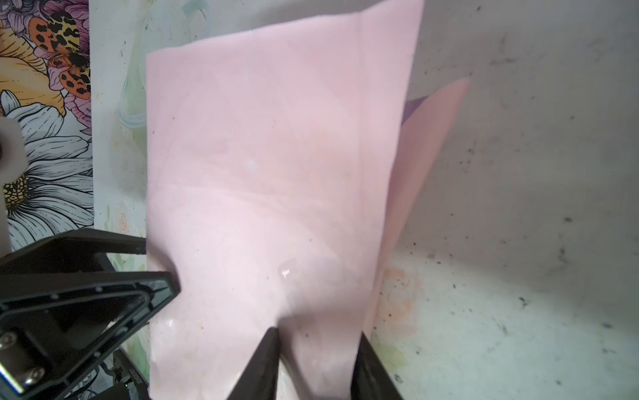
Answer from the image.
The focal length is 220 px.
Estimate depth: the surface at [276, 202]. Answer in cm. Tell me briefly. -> Its depth is about 8.7cm.
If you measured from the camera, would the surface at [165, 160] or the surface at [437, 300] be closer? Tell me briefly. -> The surface at [165, 160] is nearer.
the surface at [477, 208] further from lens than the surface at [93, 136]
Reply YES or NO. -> NO
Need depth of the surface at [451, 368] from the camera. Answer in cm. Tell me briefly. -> About 12.8cm.
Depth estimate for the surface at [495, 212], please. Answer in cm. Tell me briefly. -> Around 11.4cm.
